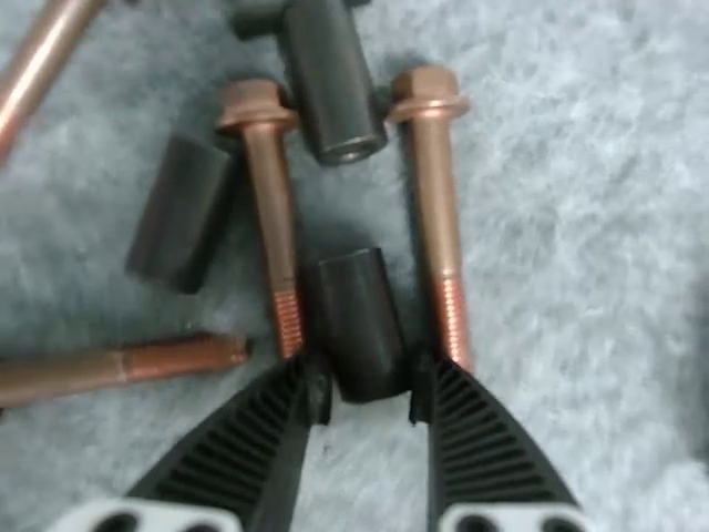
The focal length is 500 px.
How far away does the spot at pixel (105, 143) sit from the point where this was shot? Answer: About 12.7 cm
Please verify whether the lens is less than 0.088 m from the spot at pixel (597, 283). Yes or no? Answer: No
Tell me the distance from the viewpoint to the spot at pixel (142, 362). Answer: About 11.8 cm
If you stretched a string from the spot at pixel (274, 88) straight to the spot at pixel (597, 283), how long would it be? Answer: About 9.1 cm
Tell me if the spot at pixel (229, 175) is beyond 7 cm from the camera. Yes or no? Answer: Yes
